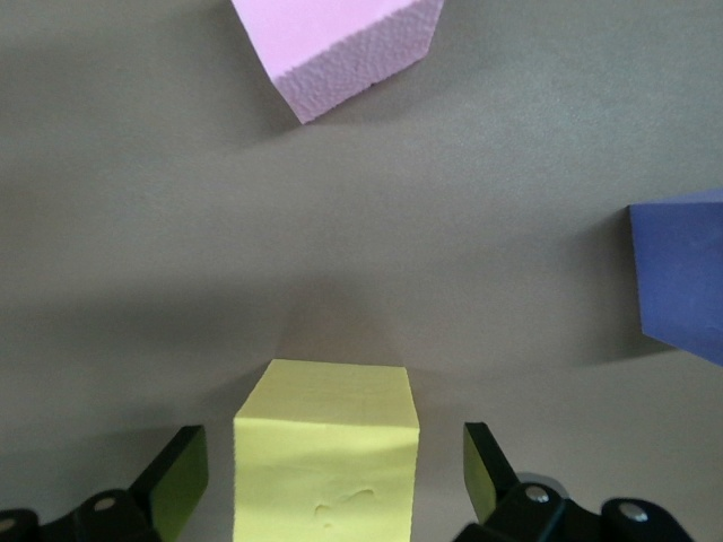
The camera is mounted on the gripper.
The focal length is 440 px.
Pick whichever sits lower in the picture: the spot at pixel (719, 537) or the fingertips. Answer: the spot at pixel (719, 537)
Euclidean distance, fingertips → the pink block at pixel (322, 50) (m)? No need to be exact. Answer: 0.13 m
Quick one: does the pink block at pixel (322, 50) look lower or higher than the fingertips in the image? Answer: higher
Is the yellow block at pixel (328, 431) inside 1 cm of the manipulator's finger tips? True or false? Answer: false
